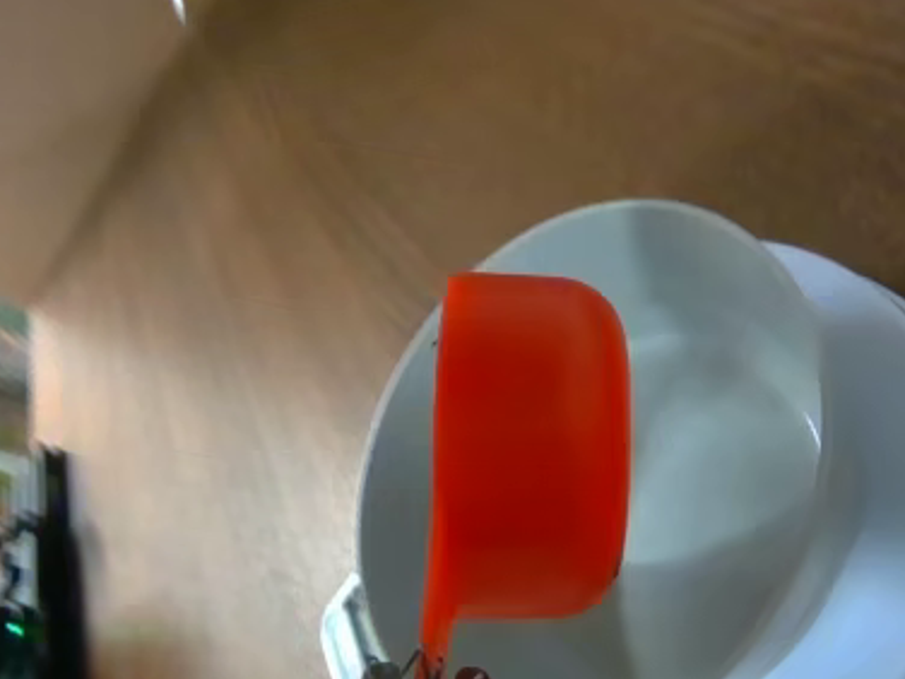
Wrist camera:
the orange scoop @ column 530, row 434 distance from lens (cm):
10.1
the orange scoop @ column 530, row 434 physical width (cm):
2.6
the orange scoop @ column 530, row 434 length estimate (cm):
4.8
